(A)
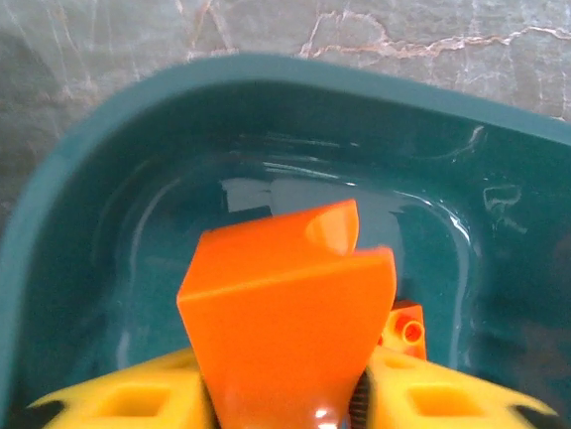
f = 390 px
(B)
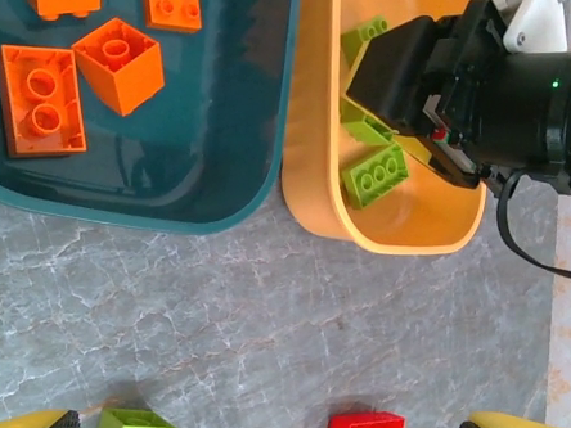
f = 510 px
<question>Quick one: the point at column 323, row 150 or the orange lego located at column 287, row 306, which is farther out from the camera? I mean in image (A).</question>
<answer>The point at column 323, row 150</answer>
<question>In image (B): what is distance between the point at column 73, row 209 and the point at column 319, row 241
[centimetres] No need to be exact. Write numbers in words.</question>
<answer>Twenty-one centimetres</answer>
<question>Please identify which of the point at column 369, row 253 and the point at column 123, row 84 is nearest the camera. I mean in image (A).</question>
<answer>The point at column 369, row 253</answer>
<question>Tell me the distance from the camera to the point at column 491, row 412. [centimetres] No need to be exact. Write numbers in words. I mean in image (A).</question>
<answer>Six centimetres</answer>
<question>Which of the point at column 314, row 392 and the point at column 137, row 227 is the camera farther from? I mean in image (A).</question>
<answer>The point at column 137, row 227</answer>
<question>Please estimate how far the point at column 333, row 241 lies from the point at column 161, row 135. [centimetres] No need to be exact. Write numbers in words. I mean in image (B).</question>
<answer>Sixteen centimetres</answer>
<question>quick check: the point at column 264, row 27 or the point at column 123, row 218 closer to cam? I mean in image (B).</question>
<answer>The point at column 123, row 218</answer>
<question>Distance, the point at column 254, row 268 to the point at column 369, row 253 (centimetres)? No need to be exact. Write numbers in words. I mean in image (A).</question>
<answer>Two centimetres</answer>
